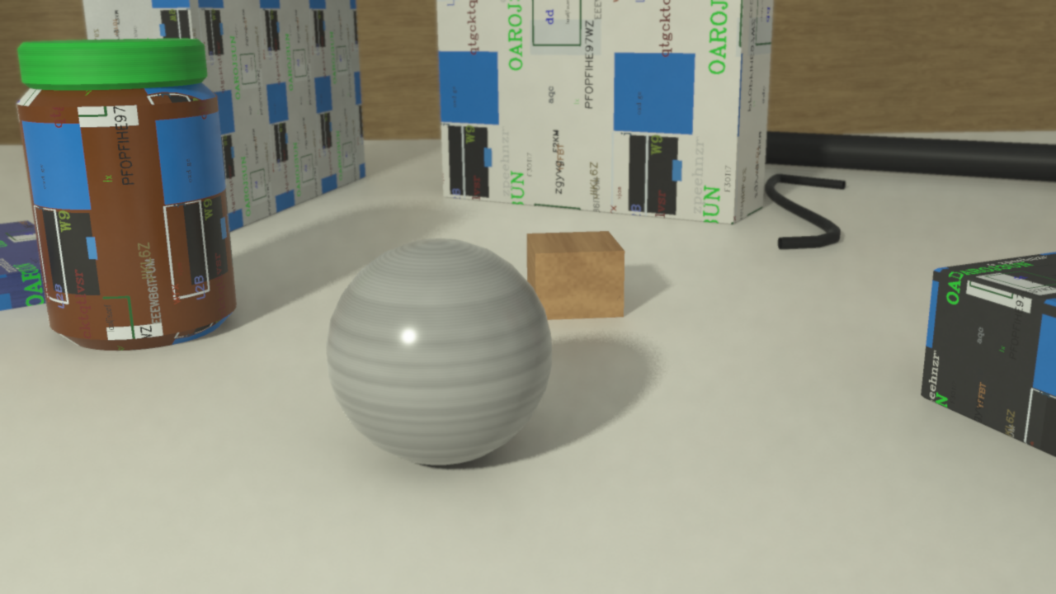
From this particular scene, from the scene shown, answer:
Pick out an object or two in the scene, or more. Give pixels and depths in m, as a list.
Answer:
- block [577,274]: 0.377 m

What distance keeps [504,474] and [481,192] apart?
38.8 cm

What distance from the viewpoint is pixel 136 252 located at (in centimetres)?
33.7

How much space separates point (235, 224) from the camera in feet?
1.796

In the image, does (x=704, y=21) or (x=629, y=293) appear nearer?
(x=629, y=293)

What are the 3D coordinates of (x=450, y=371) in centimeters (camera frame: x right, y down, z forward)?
(-1.8, 1.7, 22.9)

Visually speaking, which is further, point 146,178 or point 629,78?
point 629,78

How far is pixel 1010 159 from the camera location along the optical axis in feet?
2.186

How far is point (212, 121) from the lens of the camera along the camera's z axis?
353mm

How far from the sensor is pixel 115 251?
33.5 centimetres

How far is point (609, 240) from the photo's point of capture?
39.3 cm

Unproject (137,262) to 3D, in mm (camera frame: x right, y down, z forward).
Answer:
(-132, -12, 338)

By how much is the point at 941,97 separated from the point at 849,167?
13.254 ft

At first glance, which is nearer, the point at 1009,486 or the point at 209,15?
the point at 1009,486

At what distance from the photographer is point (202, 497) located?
0.243m

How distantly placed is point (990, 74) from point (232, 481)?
15.765 feet

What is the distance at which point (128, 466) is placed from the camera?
26.0cm

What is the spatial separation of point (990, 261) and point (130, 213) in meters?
0.272
